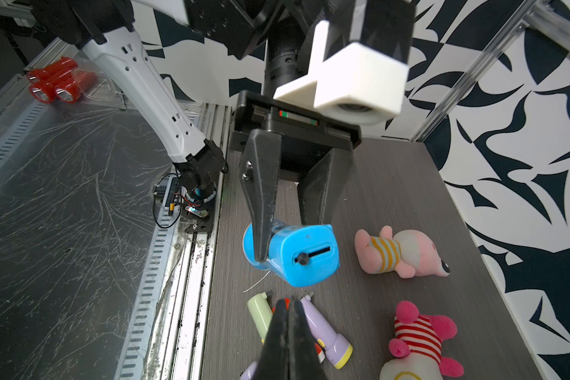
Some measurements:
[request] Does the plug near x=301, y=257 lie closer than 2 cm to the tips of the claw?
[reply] No
